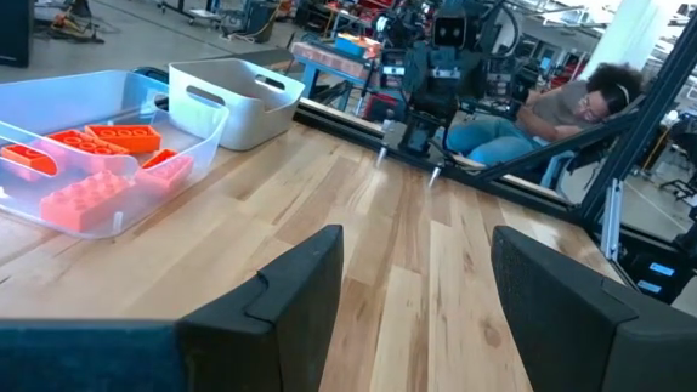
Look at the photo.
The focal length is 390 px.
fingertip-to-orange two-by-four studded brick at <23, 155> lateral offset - left: 11.0 in
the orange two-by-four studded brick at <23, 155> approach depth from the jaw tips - 6.9 in
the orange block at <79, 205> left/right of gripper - left
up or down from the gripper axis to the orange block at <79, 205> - down
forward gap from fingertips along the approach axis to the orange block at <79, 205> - 7.0 in
